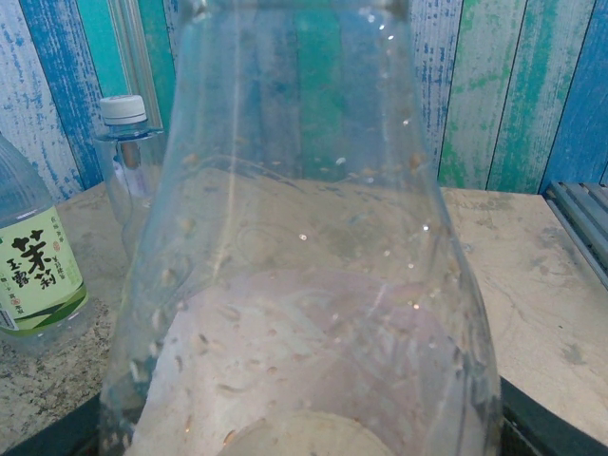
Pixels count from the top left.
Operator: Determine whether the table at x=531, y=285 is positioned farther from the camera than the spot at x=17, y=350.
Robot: yes
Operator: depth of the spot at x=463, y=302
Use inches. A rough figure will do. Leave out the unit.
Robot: 13
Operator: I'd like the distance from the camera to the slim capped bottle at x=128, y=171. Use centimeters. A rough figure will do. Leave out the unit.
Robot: 30
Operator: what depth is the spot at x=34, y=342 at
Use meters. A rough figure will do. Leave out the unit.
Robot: 0.29
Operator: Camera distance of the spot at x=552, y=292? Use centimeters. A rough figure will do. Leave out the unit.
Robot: 35
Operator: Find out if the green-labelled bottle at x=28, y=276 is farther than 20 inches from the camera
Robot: no
